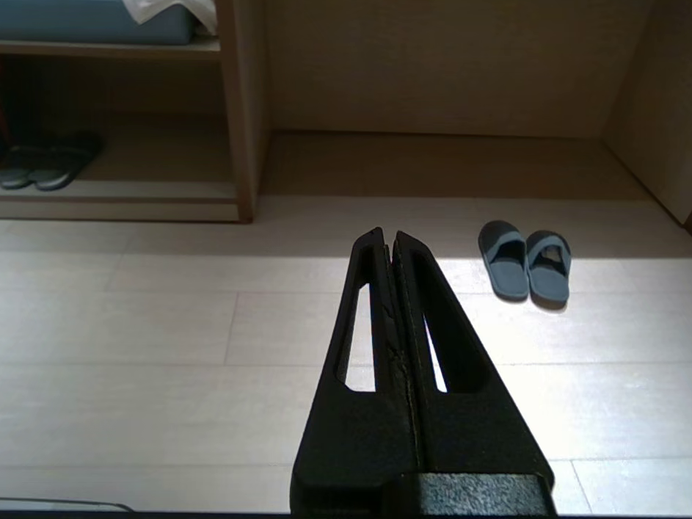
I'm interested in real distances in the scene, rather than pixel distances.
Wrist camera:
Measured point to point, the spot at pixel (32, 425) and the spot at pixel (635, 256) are 53.4 inches apart.
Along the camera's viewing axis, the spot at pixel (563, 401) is 34.1 inches out.
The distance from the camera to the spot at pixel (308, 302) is 40.8 inches.
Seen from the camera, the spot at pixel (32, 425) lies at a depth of 31.1 inches.
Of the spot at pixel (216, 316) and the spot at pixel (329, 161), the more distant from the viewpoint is the spot at pixel (329, 161).
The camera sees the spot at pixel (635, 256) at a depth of 46.9 inches.
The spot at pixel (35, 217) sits 47.5 inches from the camera.
